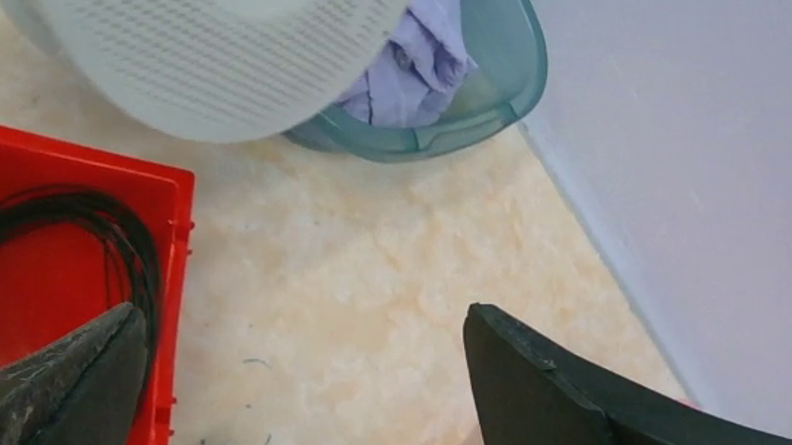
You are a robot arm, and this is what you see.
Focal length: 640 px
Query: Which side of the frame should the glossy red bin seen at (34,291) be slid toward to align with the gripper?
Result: right
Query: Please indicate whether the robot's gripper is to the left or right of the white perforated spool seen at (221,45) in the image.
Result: right
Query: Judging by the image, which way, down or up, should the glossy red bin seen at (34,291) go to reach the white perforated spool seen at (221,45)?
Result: up
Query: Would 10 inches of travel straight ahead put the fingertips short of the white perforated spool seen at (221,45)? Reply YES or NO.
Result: NO
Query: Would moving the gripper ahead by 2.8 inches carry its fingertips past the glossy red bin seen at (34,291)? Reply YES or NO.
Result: NO
